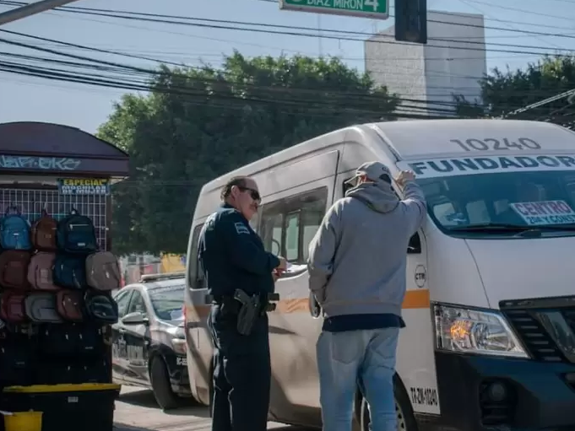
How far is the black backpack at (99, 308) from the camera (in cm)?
979.7
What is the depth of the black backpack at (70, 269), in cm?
964.1
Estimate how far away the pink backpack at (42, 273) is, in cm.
956.2
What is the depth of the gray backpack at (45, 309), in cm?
967.2
